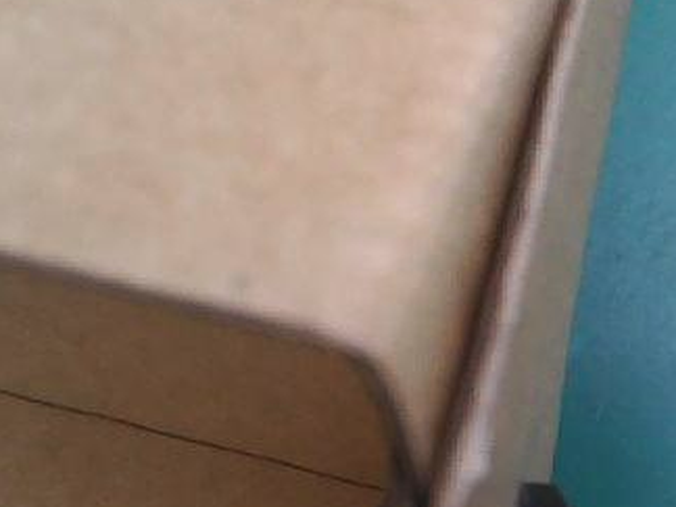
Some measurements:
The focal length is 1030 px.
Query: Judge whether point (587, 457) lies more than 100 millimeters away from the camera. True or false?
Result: True
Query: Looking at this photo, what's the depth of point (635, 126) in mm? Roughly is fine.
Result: About 326 millimeters
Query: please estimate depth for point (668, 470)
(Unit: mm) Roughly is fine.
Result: About 291 millimeters
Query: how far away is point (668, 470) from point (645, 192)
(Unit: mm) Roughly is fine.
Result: About 87 millimeters
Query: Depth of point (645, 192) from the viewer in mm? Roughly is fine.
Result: About 317 millimeters
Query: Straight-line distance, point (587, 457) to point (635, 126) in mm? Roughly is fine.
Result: About 108 millimeters
